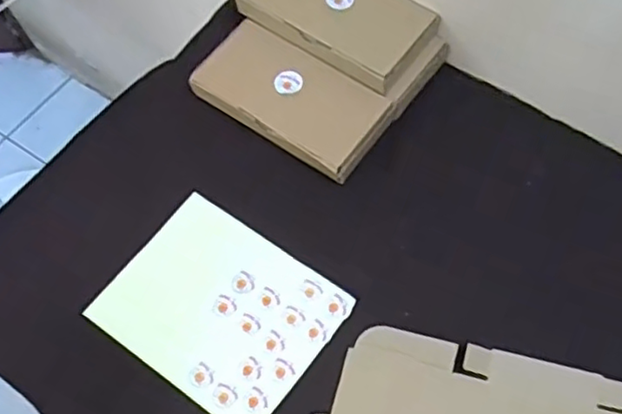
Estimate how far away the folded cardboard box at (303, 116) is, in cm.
69.9
